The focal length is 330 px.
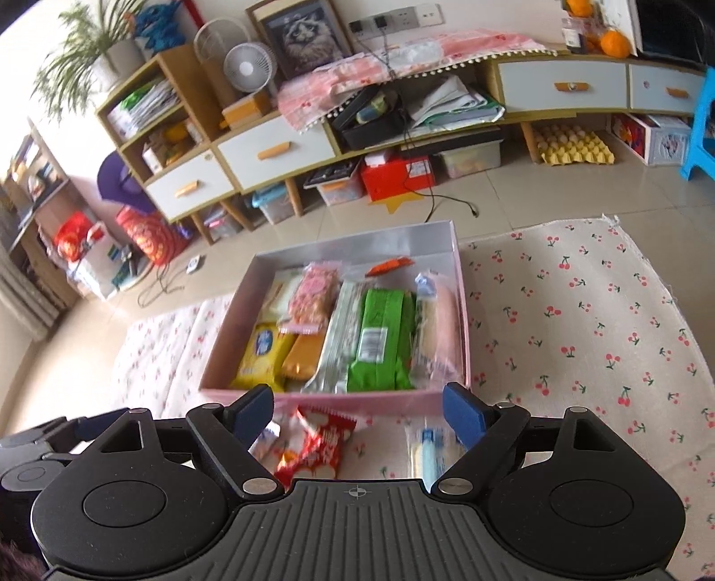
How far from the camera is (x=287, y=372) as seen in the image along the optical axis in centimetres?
30.6

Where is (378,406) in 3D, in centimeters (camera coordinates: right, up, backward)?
(1.5, -7.6, -25.1)

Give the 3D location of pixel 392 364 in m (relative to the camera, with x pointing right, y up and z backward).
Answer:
(0.026, -0.043, -0.253)

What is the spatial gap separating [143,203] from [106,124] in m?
0.404

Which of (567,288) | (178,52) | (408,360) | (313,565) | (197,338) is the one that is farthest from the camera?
(178,52)

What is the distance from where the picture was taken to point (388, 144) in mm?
928

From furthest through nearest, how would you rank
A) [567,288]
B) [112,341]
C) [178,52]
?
1. [112,341]
2. [178,52]
3. [567,288]

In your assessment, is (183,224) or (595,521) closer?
(595,521)

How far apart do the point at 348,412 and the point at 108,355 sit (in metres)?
1.454

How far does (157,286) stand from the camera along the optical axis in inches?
51.51

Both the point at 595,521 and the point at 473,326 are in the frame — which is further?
the point at 473,326

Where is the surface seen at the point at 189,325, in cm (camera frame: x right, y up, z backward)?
(-25.2, -2.5, -45.2)

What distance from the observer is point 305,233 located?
3.672ft

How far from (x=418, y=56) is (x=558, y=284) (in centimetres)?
82.8

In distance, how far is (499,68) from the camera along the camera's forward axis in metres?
0.698

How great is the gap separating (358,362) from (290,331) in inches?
3.66

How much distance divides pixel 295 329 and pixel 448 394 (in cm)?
21.7

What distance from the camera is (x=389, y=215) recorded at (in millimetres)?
1018

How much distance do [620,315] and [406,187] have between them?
0.903 meters

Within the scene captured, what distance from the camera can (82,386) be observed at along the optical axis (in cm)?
113.9

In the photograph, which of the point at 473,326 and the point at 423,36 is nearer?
the point at 473,326

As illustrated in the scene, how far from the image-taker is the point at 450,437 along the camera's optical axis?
230 millimetres

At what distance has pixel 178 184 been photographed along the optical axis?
1061 mm
